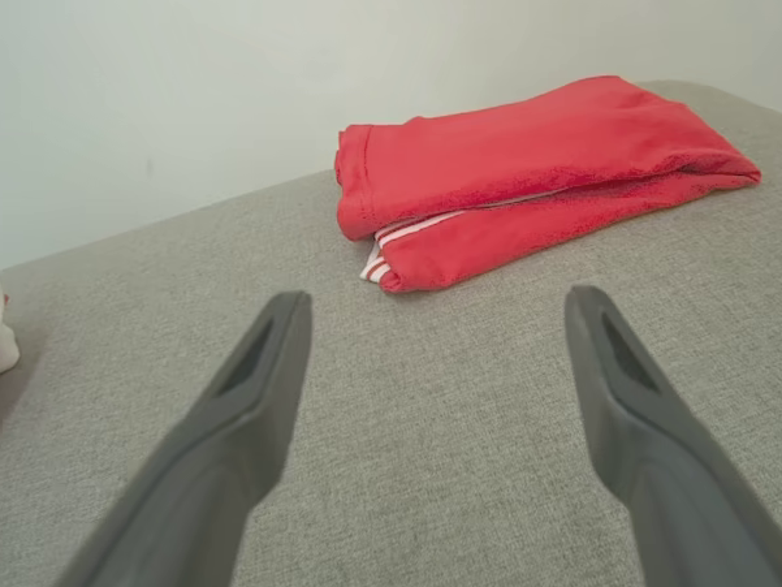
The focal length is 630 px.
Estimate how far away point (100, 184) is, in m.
0.596
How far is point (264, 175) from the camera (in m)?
0.625
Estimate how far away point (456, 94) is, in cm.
63.1
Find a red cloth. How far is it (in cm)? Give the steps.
Position in the image: (480, 185)
Opposite edges: (339, 218), (726, 141)
Size in pixels = sqrt((726 - 339)^2 + (218 - 141)^2) = 395 px
Physical size ≈ 20.8 cm
Depth = focal length * physical size / size in pixels = 630 * 20.8 / 395 = 33.2 cm
